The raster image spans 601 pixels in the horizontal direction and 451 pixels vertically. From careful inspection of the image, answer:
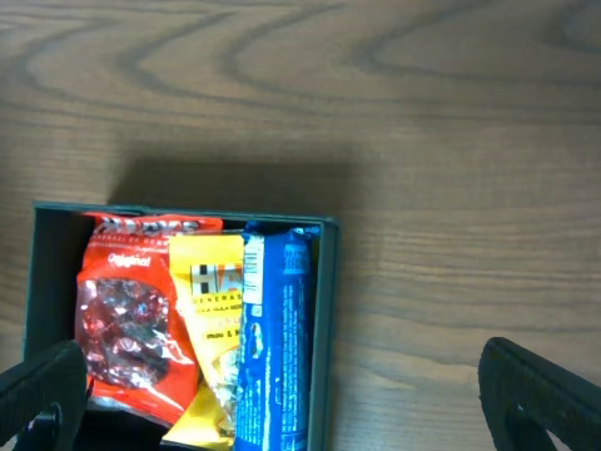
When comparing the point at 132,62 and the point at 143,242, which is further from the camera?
the point at 132,62

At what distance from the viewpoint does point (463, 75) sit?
11.80 inches

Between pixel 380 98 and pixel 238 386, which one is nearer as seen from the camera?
pixel 238 386

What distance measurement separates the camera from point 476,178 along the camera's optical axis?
0.296 m

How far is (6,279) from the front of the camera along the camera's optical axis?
34.7 cm

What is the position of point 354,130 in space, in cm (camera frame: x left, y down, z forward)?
(-4.1, -7.1, 30.9)

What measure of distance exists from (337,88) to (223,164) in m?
0.106

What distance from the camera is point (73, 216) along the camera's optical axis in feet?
0.946

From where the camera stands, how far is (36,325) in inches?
10.30

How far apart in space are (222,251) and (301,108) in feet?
0.417

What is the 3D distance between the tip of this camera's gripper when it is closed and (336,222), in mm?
203

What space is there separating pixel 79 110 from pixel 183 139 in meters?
0.103

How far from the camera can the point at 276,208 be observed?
0.315 metres

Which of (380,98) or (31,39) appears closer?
(380,98)

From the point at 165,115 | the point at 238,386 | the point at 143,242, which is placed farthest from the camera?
the point at 165,115

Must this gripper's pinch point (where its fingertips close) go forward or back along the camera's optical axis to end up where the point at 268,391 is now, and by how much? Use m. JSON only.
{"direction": "forward", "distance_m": 0.137}

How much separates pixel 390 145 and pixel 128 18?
0.249m

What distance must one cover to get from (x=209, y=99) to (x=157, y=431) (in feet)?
0.870

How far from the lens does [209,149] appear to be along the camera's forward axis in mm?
325

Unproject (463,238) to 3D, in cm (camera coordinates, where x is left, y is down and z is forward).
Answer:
(-11.6, 0.9, 29.5)

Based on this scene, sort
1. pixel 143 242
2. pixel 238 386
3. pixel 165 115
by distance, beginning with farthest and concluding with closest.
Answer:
1. pixel 165 115
2. pixel 143 242
3. pixel 238 386

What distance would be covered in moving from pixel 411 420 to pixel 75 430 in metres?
0.259

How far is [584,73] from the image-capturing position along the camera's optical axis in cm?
28.9

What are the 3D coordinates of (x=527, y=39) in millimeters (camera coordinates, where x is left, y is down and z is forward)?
(-161, -132, 294)

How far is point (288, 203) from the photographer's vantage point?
31.4cm

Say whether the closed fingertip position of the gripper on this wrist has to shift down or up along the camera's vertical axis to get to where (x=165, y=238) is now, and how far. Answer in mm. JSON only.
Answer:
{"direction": "up", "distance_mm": 25}

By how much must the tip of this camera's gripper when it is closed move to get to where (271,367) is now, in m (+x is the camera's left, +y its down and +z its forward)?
(0.011, 0.047, 0.139)
